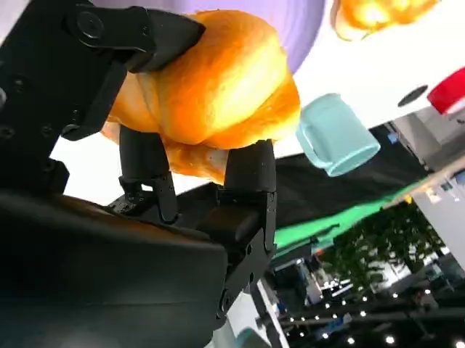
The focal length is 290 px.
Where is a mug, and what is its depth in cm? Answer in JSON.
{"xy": [335, 138], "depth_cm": 36.6}
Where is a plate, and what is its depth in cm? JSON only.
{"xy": [298, 18], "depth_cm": 23.0}
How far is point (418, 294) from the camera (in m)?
3.731
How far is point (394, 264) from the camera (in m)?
3.220
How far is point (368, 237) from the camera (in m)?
3.297
